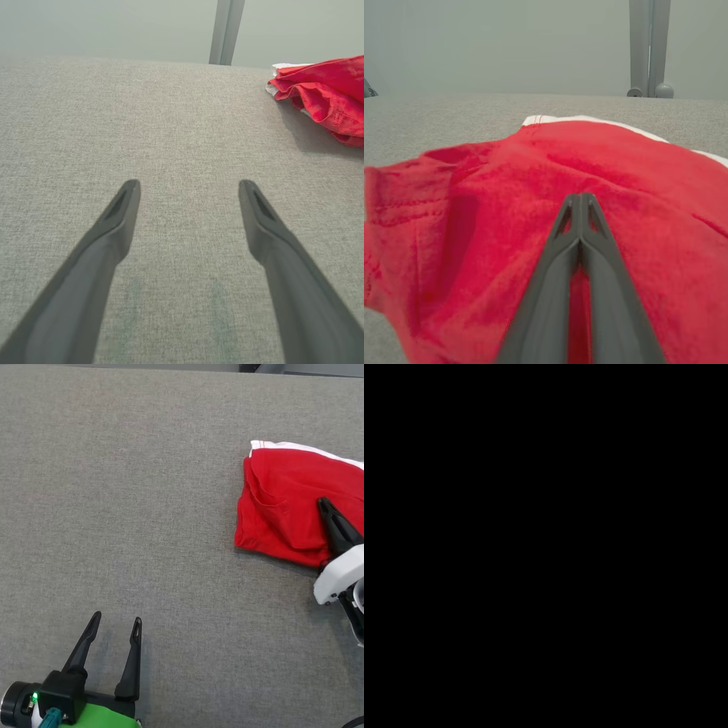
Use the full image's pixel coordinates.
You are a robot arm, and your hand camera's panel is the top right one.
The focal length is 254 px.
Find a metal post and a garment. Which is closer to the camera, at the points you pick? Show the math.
Metal post: pixel (643, 47), depth ≈ 50.3 cm
Garment: pixel (473, 227), depth ≈ 11.7 cm
Compare the depths: 11.7 < 50.3
Closer to the camera: garment
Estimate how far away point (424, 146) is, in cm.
27.0
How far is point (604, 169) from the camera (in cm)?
12.7
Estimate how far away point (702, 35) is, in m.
0.456
